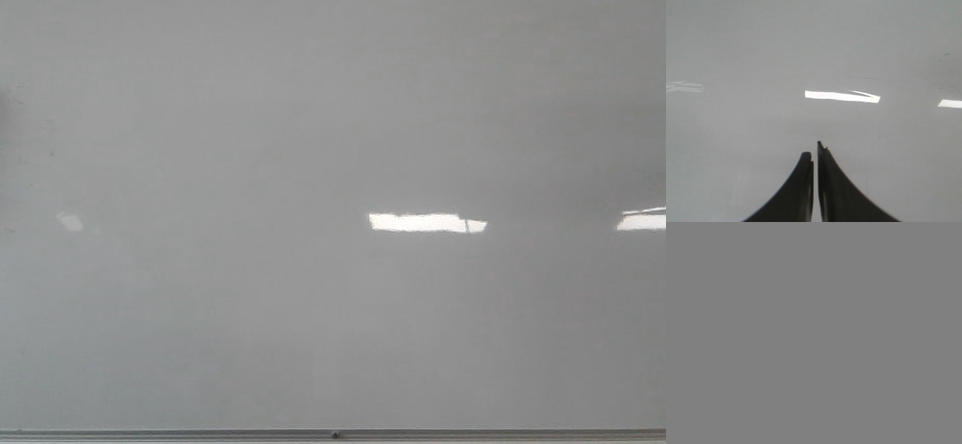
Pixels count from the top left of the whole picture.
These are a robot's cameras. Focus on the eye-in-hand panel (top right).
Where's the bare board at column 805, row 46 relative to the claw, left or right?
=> left
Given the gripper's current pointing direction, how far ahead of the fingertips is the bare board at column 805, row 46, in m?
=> 0.314
